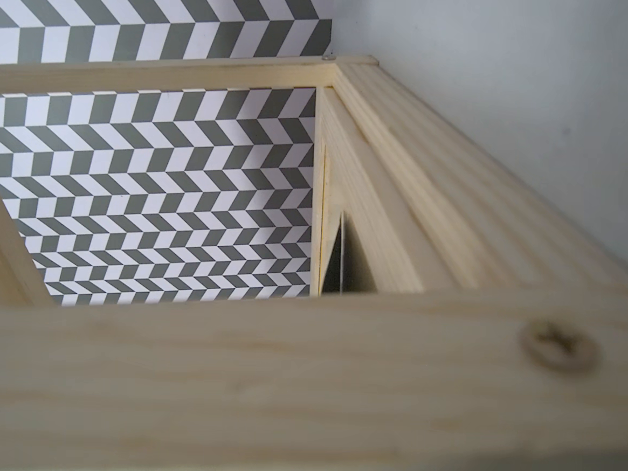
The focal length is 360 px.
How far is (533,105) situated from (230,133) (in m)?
0.316

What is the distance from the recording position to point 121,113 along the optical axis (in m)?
0.326

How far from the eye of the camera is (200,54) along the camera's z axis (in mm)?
309

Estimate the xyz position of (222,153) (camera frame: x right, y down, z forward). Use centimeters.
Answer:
(-9.4, -7.7, 36.5)

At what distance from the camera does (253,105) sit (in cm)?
34.2

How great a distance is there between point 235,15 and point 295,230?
218mm

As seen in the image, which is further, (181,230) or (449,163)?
(181,230)

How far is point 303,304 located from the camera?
1.97 inches

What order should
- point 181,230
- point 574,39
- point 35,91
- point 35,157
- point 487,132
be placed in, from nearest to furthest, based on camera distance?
point 574,39 < point 487,132 < point 35,91 < point 35,157 < point 181,230

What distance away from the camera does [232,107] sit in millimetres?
340

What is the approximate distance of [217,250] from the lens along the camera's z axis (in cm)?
44.6

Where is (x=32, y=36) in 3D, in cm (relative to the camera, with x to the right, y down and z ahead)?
(-23.1, -15.1, 27.8)

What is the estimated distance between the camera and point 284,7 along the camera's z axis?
0.296 m

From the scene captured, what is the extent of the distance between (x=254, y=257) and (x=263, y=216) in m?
0.063

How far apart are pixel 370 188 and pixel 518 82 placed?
0.033 metres

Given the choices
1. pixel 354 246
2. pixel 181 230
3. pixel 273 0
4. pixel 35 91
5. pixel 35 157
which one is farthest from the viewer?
pixel 181 230

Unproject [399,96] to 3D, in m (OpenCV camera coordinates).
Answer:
(0.025, -0.040, 0.121)

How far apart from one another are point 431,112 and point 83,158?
14.21 inches

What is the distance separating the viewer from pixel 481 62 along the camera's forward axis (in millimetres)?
87

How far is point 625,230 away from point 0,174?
0.477 m

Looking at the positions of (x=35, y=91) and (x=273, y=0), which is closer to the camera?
(x=35, y=91)

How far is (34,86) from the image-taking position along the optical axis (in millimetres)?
160

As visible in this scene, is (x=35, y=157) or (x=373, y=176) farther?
(x=35, y=157)
